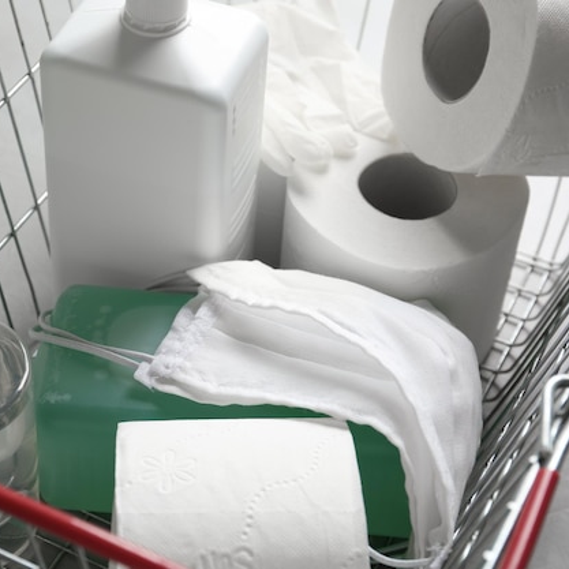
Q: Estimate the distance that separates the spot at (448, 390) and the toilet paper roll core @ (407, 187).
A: Roughly 15.8 cm.
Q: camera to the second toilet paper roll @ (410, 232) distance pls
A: Roughly 85.9 cm.
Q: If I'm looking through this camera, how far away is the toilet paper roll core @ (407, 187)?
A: Roughly 92.4 cm.
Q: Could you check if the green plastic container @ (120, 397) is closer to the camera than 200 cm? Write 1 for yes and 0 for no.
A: 1
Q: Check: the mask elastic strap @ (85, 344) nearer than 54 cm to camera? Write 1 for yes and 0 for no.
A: 0
